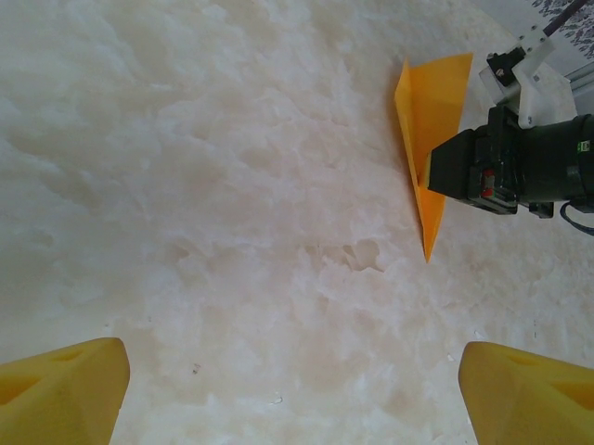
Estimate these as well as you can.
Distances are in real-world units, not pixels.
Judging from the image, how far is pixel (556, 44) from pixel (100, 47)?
About 79.3 cm

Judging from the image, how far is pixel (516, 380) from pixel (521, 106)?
About 26.3 cm

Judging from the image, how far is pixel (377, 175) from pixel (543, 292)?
About 29.4 cm

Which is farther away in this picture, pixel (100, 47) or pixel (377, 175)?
Pixel (377, 175)

